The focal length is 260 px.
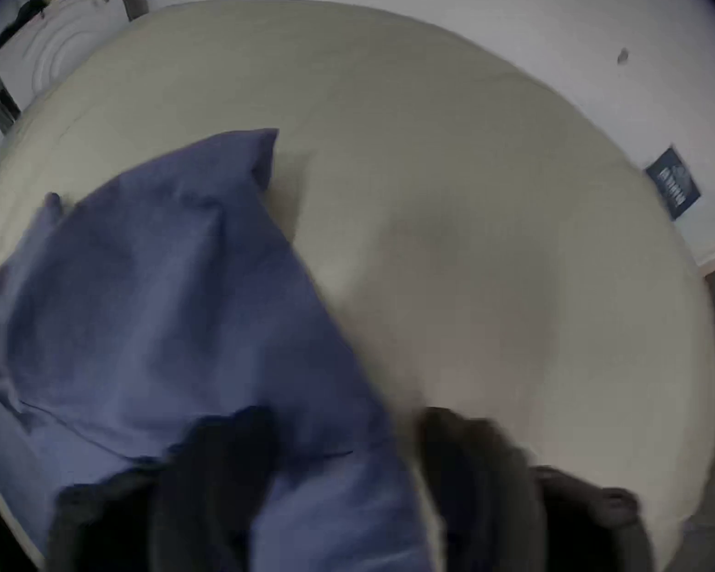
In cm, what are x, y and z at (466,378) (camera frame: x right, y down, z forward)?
(5.1, 4.3, 11.1)

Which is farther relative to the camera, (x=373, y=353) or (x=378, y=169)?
(x=378, y=169)

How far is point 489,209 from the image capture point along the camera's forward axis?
14.7 centimetres

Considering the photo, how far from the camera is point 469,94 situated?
0.202 m

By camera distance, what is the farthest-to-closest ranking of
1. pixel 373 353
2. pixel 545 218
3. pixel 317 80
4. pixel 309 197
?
pixel 317 80 > pixel 545 218 > pixel 309 197 > pixel 373 353

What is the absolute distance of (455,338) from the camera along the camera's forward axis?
0.382 feet

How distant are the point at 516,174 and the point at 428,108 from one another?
8.8 centimetres

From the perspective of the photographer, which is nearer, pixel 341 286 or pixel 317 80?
pixel 341 286

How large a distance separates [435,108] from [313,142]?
0.114 m

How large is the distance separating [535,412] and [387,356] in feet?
0.299

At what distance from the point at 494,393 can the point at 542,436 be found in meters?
0.047

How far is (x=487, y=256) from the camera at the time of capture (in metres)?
0.135

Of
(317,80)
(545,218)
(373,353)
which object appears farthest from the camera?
(317,80)

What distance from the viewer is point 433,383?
0.109 meters

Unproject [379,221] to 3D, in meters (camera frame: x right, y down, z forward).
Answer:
(0.012, -0.033, 0.133)

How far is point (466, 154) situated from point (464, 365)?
143mm

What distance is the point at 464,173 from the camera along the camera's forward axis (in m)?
0.155

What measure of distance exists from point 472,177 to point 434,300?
0.095 meters

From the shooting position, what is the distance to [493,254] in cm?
13.6

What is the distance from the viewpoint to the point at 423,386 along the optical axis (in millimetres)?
109

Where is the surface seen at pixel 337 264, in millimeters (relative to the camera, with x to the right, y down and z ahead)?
(-9, -10, 121)

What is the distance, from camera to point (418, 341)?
114mm

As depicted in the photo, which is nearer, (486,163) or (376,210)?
(376,210)
